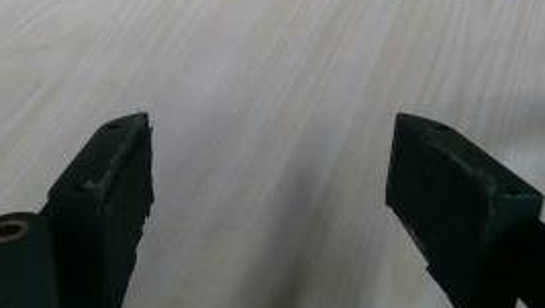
Operator: From this vantage point, how far off is the spot at pixel x=168, y=235?
a) 0.15 meters
b) 0.10 meters
Robot: a)
Operator: Please tell me the depth of the spot at pixel x=372, y=147 as seen from the camera.
a) 0.31 meters
b) 0.94 meters
c) 0.18 meters
d) 0.54 meters
Robot: c)
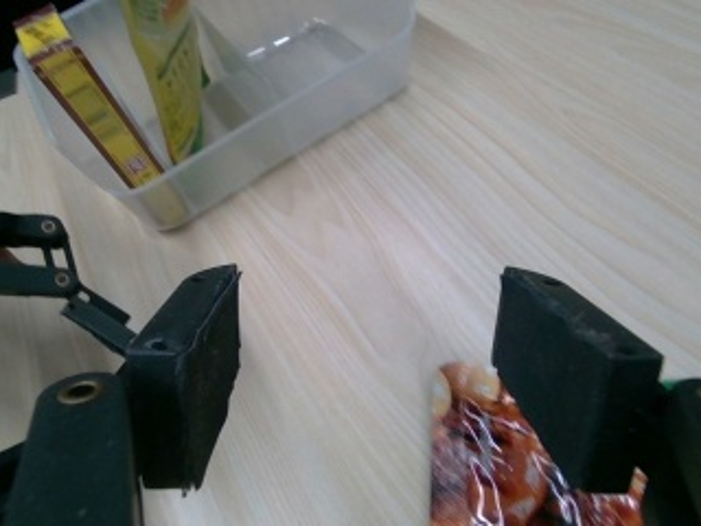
Operator: From this vantage point, how far off is the spot at pixel x=447, y=270?
a) 0.13 meters
b) 0.06 meters
c) 0.26 meters
Robot: c)
Operator: Please tell me the depth of the spot at pixel x=268, y=154 as seen from the camera.
a) 0.31 meters
b) 0.18 meters
c) 0.51 meters
d) 0.85 meters
Robot: a)
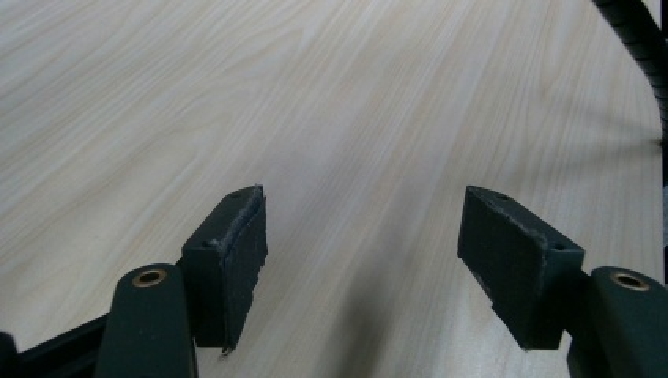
Operator: From this vantage point, how far off is the spot at pixel x=572, y=211?
a) 0.17 meters
b) 0.30 meters
c) 0.52 meters
Robot: a)
Operator: Please tell me the depth of the spot at pixel x=337, y=181 as seen from the camera.
a) 0.10 meters
b) 0.03 meters
c) 0.18 meters
d) 0.05 meters
Robot: c)
